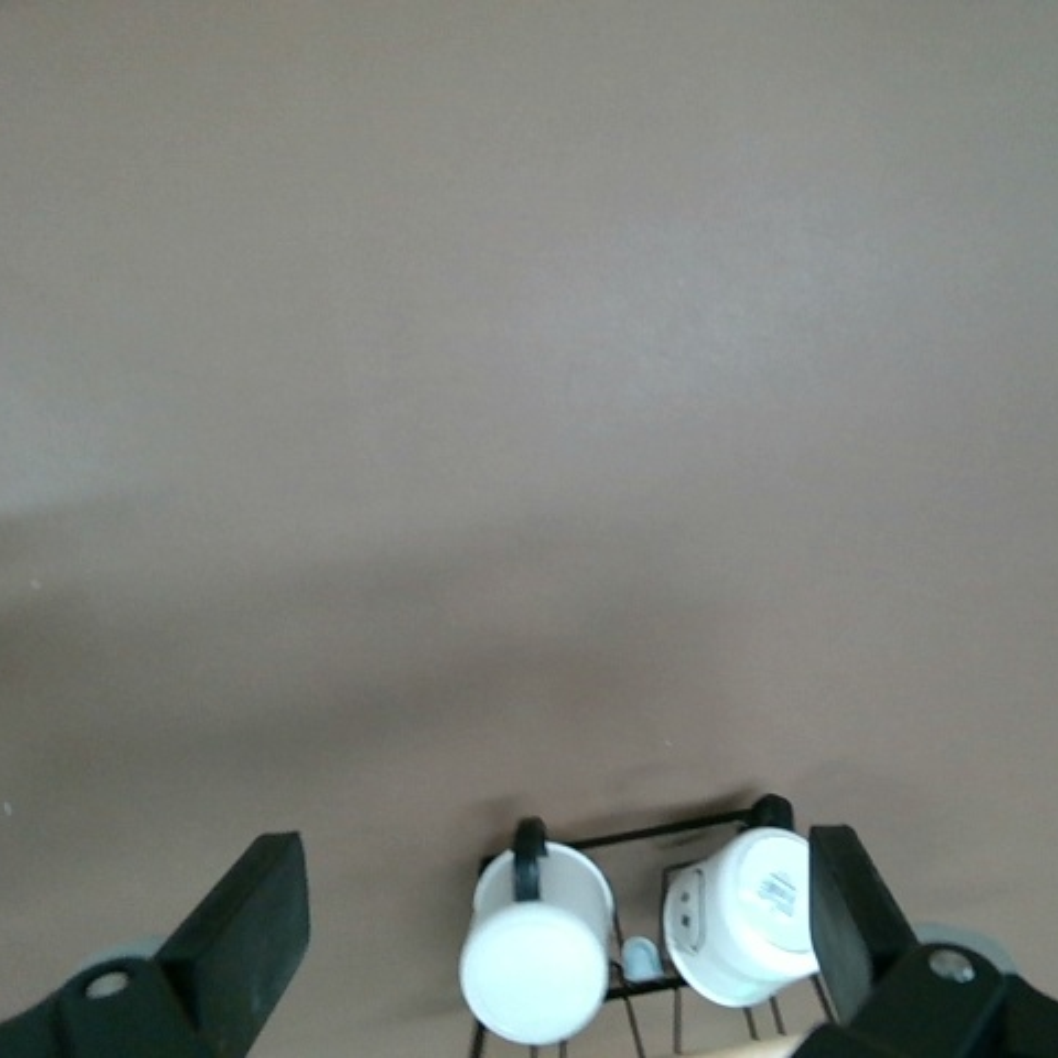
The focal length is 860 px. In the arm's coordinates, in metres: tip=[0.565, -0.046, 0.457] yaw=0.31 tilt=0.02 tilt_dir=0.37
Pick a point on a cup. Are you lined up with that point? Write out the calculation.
Cup: at (739, 904)
Spot straight below the gripper: (585, 542)
Error right in the image ≈ 0.088 m
Error up in the image ≈ -0.195 m
Image right, in the arm's axes = (cos(yaw), sin(yaw)) = (cos(0.31), sin(0.31)) = (0.952, 0.305)
Image up, in the arm's axes = (-sin(yaw), cos(yaw)) = (-0.305, 0.952)
Move = error right × image right + error up × image up = 0.088 × (0.952, 0.305) + (-0.195) × (-0.305, 0.952) = (0.143, -0.159) m
New position = tip + move = (0.565, -0.046) + (0.143, -0.159) = (0.708, -0.205) m
Length of the move = √(0.143² + (-0.159)²) = 0.214 m
Lined up (within 0.02 m)? 0.214 ≥ 0.02, so no
